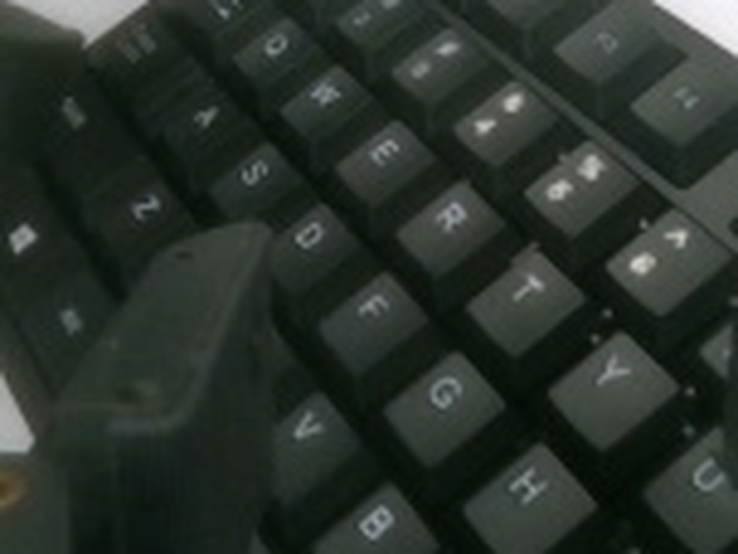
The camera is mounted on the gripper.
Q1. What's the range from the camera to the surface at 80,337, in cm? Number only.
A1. 17.8

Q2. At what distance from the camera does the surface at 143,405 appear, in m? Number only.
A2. 0.070

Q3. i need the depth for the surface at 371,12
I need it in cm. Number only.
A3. 19.4

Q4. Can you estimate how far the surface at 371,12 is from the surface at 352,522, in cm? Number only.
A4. 9.6

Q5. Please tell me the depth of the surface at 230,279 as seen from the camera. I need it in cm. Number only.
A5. 8.8

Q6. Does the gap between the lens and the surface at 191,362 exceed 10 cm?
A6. no

